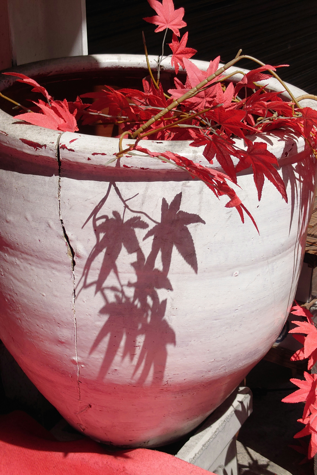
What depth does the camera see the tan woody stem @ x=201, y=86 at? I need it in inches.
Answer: 34.1 in
